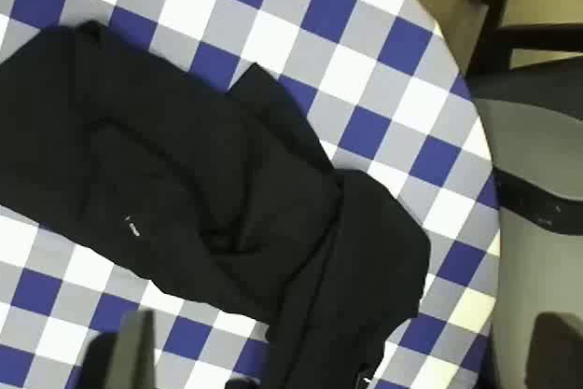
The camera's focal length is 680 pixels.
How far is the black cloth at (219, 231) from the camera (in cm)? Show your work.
Actual span ≈ 47.8 cm
Edge pixels: (22, 47), (370, 373)
Span in the image = √((370 − 22)² + (373 − 47)²) = 477 px
Distance = focal length × actual span / span in the image = 680 × 47.8 / 477 = 68.1 cm
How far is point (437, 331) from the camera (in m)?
0.75
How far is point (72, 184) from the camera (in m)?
0.62
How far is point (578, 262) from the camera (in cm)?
60.7
